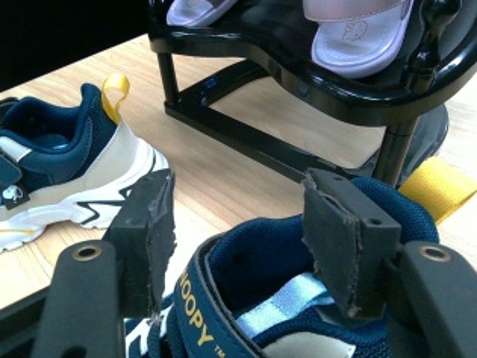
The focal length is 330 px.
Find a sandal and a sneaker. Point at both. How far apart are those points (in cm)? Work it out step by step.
Sandal: at (364, 58), depth ≈ 19.8 cm
Sneaker: at (52, 166), depth ≈ 23.0 cm
Offset across the image ≈ 21.4 cm
Depth offset = 23.0 - 19.8 = 3.2 cm
Distance = √(offset across the image² + depth offset²) = √(21.4² + 3.2²) = 21.6 cm
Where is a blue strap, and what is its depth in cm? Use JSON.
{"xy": [302, 293], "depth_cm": 15.6}
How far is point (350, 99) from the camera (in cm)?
19.7
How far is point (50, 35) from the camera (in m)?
0.64
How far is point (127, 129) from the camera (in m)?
0.26
